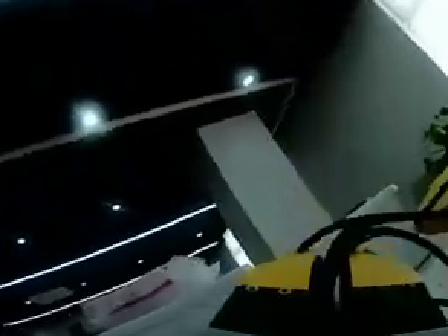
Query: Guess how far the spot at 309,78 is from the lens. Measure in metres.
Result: The spot at 309,78 sits about 3.732 m away.
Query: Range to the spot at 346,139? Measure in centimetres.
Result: Roughly 350.8 cm.
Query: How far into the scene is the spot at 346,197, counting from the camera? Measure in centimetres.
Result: 387.9 cm from the camera.
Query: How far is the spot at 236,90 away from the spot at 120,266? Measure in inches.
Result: ~168.3 in
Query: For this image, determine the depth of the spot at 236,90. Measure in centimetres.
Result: 328.4 cm from the camera.
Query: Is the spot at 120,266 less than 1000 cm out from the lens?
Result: Yes.
